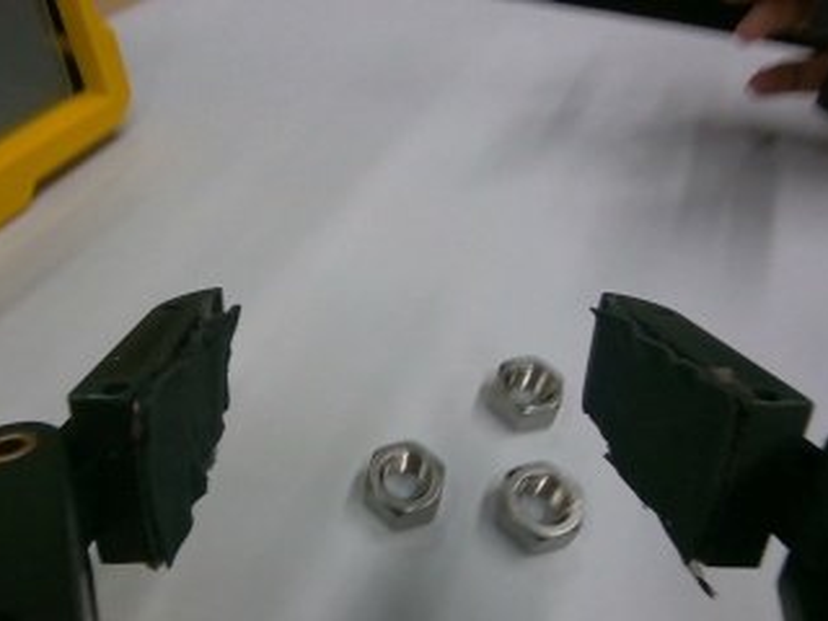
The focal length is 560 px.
### Across, is the small steel hex nut @ <404, 477> bigger than 10 mm?
Yep

### I want to know how far the silver hex nut @ <523, 389> is from the camera. [mm]
Close to 185 mm.

### I'm wondering whether the silver hex nut @ <523, 389> is less wide than 50 mm.
Yep

